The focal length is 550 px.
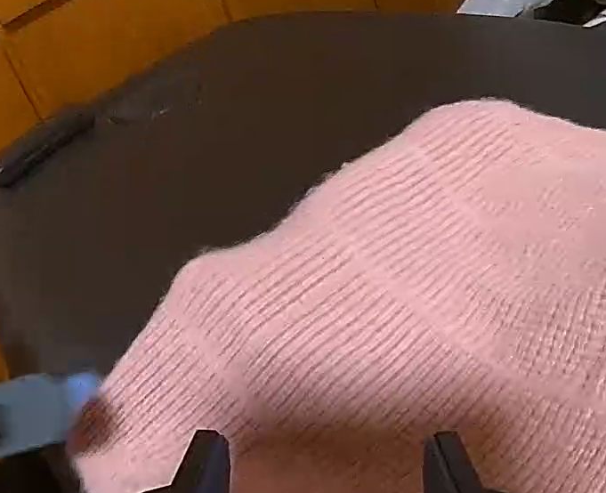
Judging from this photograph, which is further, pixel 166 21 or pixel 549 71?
pixel 166 21

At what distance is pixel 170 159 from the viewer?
47.2cm

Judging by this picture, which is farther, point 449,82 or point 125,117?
point 125,117

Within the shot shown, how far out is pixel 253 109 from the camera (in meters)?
0.494

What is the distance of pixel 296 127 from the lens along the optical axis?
0.429 meters

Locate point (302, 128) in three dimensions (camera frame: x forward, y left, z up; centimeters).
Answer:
(42.4, 0.1, 9.3)

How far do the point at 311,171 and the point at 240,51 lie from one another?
0.394 meters

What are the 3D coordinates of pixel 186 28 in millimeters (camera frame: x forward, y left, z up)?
(918, 211, 396)

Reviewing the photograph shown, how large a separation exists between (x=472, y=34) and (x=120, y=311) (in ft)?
1.313

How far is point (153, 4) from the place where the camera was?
2.836ft

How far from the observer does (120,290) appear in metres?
0.338

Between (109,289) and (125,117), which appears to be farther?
(125,117)

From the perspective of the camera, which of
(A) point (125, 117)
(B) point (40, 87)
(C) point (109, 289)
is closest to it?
(C) point (109, 289)

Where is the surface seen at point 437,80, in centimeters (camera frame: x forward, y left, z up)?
(41.7, -10.7, 13.5)

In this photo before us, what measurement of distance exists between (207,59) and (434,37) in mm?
344

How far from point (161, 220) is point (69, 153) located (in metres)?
0.309

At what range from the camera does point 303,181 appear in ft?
1.186

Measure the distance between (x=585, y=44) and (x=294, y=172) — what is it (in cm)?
27.3

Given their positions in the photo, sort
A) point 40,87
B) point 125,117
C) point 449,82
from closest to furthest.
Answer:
point 449,82 → point 125,117 → point 40,87

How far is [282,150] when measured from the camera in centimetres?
40.6

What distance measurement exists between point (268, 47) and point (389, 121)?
0.327m

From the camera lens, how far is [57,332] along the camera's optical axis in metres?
0.329

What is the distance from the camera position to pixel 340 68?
502mm
